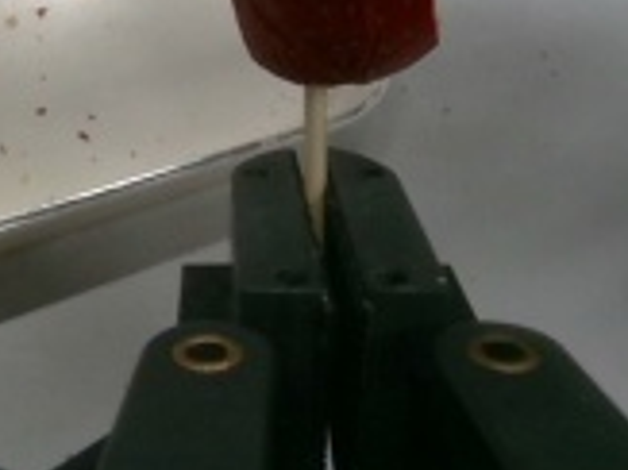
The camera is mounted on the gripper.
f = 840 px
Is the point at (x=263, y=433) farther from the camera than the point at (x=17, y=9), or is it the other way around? the point at (x=17, y=9)
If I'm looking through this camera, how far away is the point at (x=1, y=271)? 13.4 cm
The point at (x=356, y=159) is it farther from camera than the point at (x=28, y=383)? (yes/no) no
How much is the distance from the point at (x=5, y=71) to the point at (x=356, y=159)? 8.8 cm
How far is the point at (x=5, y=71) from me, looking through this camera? 15.6 cm
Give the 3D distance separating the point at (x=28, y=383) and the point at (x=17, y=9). 8.3 cm
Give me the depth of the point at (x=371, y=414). 7.7 cm
